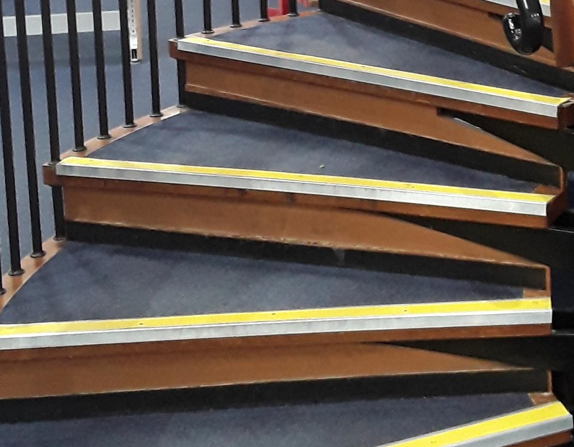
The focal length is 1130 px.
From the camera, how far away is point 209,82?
2766 mm

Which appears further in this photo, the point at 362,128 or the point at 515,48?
the point at 362,128

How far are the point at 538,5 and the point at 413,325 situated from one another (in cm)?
65

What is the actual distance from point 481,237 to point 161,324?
648 mm

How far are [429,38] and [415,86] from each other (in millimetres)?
324

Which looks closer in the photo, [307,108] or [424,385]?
[424,385]

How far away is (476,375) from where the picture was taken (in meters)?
2.19

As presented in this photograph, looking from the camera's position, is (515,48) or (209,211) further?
(209,211)

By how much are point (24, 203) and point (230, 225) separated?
1440 millimetres

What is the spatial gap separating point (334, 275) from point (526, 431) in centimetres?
49

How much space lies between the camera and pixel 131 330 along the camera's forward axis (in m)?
2.11

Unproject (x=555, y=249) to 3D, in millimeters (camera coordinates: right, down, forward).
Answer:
(529, 52, 2207)

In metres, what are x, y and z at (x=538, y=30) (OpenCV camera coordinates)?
(0.43, -0.33, 1.89)

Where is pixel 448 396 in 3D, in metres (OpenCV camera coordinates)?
(0.31, 0.33, 2.20)

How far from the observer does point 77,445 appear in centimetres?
211

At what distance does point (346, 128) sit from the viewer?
2544mm

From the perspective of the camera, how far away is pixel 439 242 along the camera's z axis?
2.26 m

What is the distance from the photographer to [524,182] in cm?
230

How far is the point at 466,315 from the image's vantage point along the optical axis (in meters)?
2.14

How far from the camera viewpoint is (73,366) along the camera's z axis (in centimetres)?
215

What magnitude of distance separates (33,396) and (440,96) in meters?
1.01
